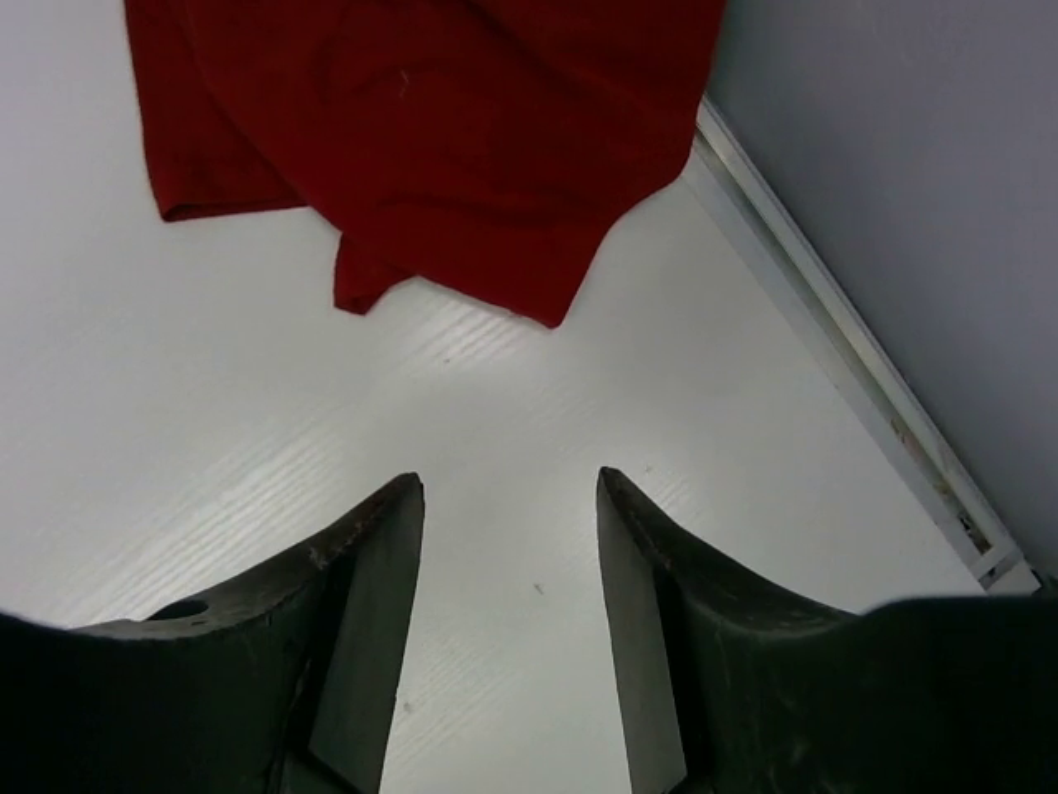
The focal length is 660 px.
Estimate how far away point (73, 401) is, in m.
0.310
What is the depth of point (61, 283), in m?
0.307
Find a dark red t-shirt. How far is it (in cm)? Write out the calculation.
Position in the image: (432, 149)
Edge pixels: (146, 163), (685, 163)
Size in pixels = 685 − 146 = 539 px
Physical size ≈ 25.4 cm
Depth = focal length × physical size ÷ size in pixels = 660 × 25.4 ÷ 539 = 31.1 cm
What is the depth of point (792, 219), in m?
0.373
